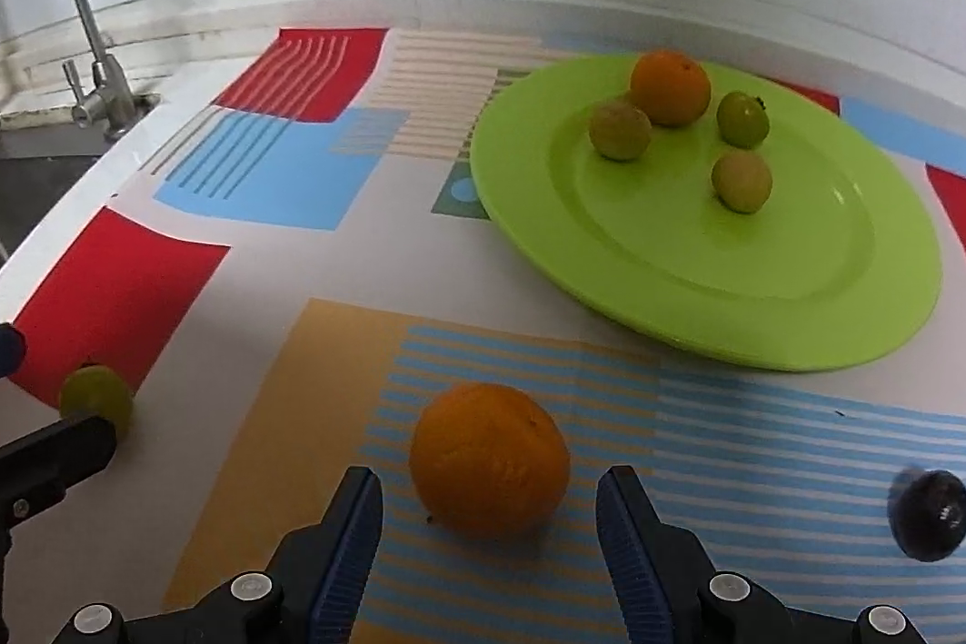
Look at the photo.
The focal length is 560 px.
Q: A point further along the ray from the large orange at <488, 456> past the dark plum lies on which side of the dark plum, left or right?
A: Right
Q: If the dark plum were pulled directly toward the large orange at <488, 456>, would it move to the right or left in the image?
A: Left
